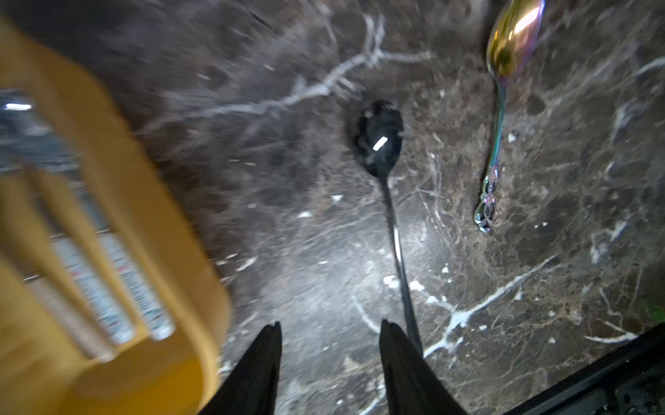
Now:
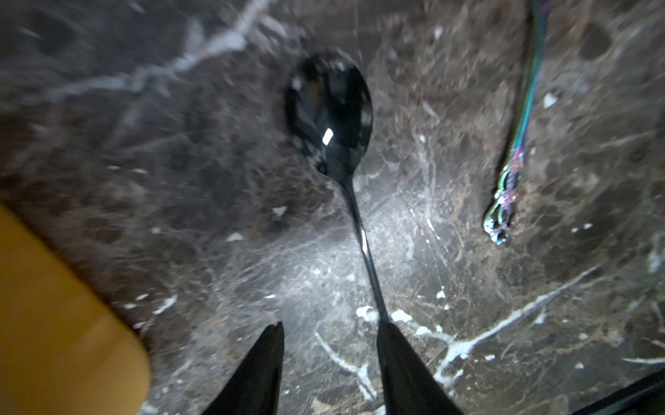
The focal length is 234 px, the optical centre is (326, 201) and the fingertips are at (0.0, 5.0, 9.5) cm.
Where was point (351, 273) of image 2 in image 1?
[382, 248]
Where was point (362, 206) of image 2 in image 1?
[392, 198]
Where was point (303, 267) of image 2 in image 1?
[349, 240]
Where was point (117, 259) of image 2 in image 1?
[220, 225]
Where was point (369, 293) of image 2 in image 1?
[394, 265]
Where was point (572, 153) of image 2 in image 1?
[528, 172]
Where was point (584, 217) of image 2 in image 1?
[542, 217]
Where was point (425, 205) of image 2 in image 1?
[434, 200]
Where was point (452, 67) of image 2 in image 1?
[450, 114]
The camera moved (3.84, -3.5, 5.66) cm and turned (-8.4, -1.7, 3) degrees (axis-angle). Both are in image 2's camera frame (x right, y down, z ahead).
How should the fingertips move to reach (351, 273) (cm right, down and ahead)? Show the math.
Match in image 1: (382, 248)
Lens distortion: small
Without the rotation = (382, 248) rotated by (8.4, 1.7, -3) degrees = (390, 210)
Disparity in y = 210 − 273 = -63 px
Pixels from centre = 210 − 201 = 9 px
Depth = (focal length × move down − pixels from centre × move ahead) ÷ disparity = (234 × (-3.5) − 9 × 5.66) ÷ (-63) = (-819 − 50.94) ÷ (-63) = -869.94 ÷ (-63) = 13.8 cm
Right of the camera ≈ 1.5 cm
Down from the camera ≈ 4.0 cm
From the fingertips = (right, down, depth) − fingertips = (1.5, 4.0, 13.8) − (0.0, 5.0, 9.5) = (1.5, -1.0, 4.3) cm
Between the fingers? no
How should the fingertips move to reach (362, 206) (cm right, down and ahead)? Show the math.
Match in image 1: (392, 198)
Lens distortion: small
Without the rotation = (392, 198) rotated by (8.4, 1.7, -3) degrees = (399, 159)
Disparity in y = 159 − 206 = -47 px
Pixels from centre = 159 − 201 = -42 px
Depth = (focal length × move down − pixels from centre × move ahead) ÷ disparity = (234 × (-3.5) − (-42) × 5.66) ÷ (-47) = (-819 − (-237.72)) ÷ (-47) = -581.28 ÷ (-47) = 12.4 cm
Right of the camera = (x − centre x) × depth ÷ focal length = (362 − 326) × 12.4 ÷ 234 = 1.9 cm
Down from the camera = (y − centre y) × depth ÷ focal length = (206 − 201) × 12.4 ÷ 234 = 0.3 cm
From the fingertips = (right, down, depth) − fingertips = (1.9, 0.3, 12.4) − (0.0, 5.0, 9.5) = (1.9, -4.7, 2.9) cm
Between the fingers? no
